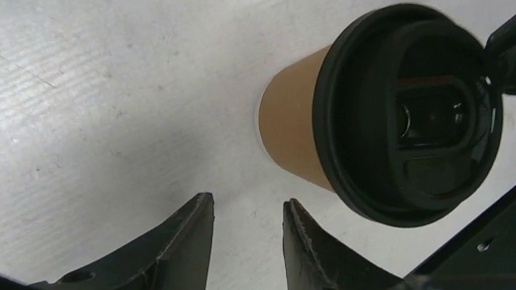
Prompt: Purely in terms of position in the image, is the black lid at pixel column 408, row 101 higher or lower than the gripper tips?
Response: higher

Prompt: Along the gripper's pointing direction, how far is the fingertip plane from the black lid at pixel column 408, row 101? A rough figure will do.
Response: 25 millimeters

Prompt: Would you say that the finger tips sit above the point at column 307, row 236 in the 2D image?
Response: yes

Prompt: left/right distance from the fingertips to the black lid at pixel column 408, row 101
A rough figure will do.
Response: 58 millimeters to the right

